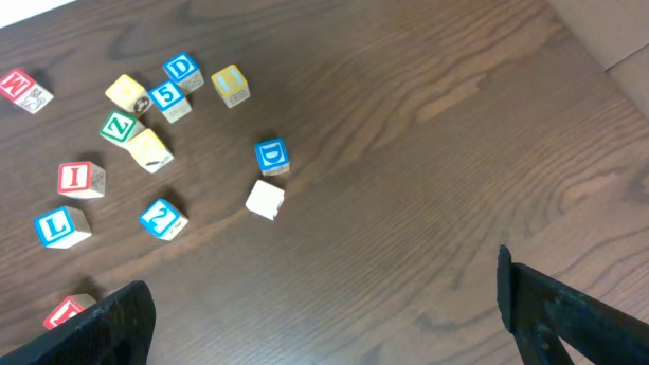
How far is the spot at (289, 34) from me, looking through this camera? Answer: The depth is 449 millimeters.
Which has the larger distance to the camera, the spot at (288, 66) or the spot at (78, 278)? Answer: The spot at (288, 66) sits farther back.
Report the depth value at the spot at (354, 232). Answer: About 387 millimeters.
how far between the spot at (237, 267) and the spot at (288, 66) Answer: Around 254 millimeters, point to point.
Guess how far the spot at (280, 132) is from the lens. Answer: About 411 millimeters from the camera.
